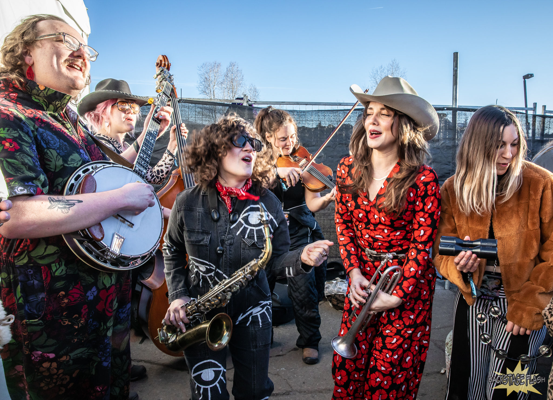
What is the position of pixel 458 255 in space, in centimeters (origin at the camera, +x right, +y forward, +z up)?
(108, 208, -33)

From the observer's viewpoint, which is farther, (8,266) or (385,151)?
(385,151)

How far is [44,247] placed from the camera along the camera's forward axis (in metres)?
1.78

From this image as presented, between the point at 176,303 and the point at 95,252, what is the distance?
532 mm

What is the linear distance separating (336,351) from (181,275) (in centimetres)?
106

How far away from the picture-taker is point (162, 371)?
336 centimetres

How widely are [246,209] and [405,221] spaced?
1.01m

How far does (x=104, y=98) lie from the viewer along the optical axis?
11.9 feet

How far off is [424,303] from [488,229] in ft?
2.08

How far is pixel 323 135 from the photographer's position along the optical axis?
21.8 ft

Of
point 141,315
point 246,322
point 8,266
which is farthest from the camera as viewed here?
point 141,315

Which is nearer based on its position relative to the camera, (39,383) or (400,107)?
(39,383)

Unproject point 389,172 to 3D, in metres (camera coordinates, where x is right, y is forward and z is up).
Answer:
(0.76, 2.37, 0.19)

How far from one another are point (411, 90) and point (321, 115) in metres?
4.35

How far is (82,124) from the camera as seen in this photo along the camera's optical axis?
2.35 meters

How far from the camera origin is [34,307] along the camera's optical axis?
1737mm

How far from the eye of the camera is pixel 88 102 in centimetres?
366

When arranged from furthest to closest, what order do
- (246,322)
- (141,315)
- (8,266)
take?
(141,315)
(246,322)
(8,266)

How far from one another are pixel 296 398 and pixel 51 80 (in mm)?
2904

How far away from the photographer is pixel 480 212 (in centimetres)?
228

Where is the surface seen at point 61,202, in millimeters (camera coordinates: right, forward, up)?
(-1029, 1687, -12)

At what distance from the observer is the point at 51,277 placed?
178 centimetres

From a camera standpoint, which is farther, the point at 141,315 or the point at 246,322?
the point at 141,315
